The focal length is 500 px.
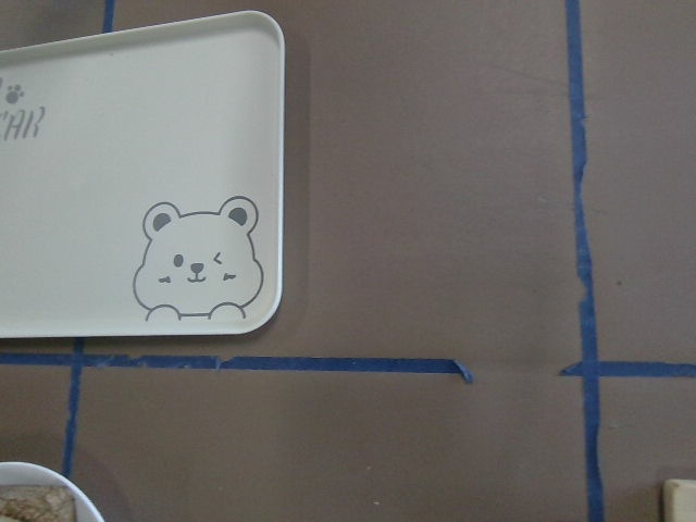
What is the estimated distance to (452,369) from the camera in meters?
0.357

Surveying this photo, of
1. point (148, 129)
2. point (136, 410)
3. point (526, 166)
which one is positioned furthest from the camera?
point (148, 129)

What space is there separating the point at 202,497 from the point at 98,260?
0.695 ft

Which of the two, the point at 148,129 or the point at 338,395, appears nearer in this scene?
the point at 338,395

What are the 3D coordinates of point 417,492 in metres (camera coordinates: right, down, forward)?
(0.047, 0.161, 0.348)

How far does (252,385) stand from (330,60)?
26.9cm

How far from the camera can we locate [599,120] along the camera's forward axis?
1.192 feet

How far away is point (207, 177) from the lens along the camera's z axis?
1.375ft

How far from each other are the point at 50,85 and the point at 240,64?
190 millimetres

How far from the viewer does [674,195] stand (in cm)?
34.5

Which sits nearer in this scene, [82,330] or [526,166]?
[526,166]

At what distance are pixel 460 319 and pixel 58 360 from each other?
13.07 inches

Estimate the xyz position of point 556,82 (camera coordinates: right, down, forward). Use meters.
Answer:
(0.154, -0.132, 0.374)

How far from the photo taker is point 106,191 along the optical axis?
17.20 inches

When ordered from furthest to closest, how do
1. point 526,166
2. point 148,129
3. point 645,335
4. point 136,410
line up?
point 148,129 > point 136,410 > point 526,166 > point 645,335

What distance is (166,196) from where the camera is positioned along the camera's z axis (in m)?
0.424

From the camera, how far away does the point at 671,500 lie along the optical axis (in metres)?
0.305

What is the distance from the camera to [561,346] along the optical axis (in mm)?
344

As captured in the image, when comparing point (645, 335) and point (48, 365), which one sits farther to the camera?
point (48, 365)

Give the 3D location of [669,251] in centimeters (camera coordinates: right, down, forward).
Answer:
(21.7, -0.5, 34.0)

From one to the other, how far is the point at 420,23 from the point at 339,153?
0.407 ft

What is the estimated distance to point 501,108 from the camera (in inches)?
14.93

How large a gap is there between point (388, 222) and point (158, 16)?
0.953ft
